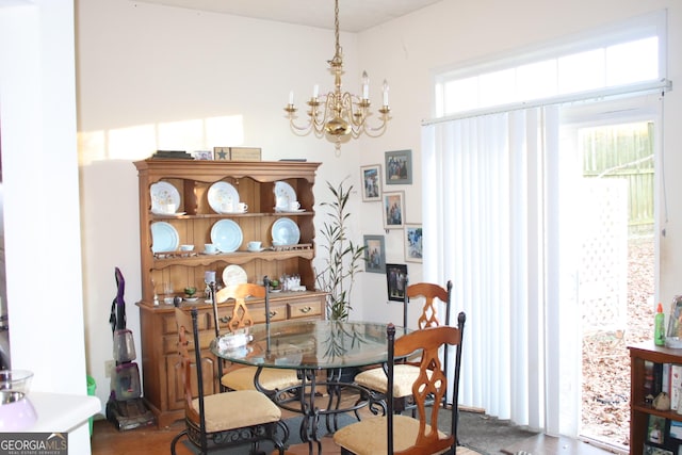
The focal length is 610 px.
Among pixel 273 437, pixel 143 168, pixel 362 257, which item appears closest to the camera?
pixel 273 437

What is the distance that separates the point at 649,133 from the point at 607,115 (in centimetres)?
27

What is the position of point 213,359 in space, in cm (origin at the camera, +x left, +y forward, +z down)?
(96, 459, 100)

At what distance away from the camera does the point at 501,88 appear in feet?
14.8

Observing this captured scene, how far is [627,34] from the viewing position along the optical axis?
370 cm

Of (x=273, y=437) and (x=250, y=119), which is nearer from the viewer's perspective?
(x=273, y=437)

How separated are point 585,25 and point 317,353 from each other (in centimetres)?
265

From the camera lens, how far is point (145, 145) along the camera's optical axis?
15.6 ft

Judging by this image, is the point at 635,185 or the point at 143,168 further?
the point at 143,168

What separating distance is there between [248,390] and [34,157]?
80.5 inches

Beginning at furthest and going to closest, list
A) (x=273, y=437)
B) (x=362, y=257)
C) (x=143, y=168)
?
1. (x=362, y=257)
2. (x=143, y=168)
3. (x=273, y=437)

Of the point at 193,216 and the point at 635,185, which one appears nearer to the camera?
the point at 635,185

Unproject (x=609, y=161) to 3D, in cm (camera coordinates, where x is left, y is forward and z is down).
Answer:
(-170, 385, -42)

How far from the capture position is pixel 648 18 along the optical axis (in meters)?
3.53

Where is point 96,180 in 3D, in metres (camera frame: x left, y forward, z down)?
(1.84, 4.57, -0.35)

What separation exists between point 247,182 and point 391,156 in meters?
1.30

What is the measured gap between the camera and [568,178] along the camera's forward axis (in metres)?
4.06

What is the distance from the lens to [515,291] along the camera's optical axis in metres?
4.19

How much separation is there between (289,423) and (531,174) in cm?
253

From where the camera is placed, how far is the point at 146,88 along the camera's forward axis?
15.6 feet

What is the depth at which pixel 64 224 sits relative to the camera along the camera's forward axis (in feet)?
6.98

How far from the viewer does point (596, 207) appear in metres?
3.94

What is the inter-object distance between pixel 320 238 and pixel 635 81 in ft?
9.80
